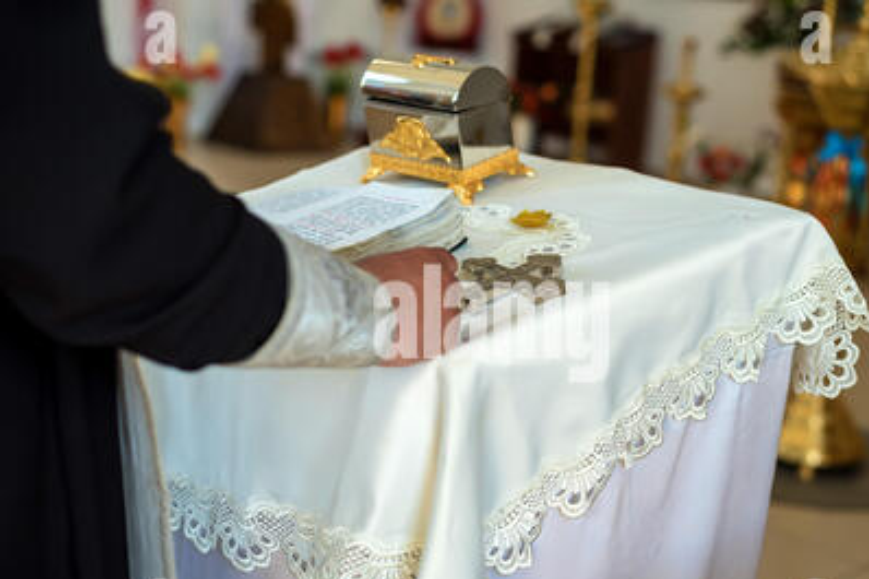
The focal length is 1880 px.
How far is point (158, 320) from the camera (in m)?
1.50
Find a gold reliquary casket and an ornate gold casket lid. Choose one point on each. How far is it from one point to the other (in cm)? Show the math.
Gold reliquary casket: pixel (439, 123), depth ≈ 210.0 cm
Ornate gold casket lid: pixel (435, 84), depth ≈ 211.0 cm
Difference across the image ≈ 4.6 cm
Depth difference = 211.0 - 210.0 = 1.0 cm
Distance = sqrt(difference across the image^2 + depth difference^2) = sqrt(4.6^2 + 1.0^2) = 4.7 cm
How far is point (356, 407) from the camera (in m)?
1.72
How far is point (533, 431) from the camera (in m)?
1.78
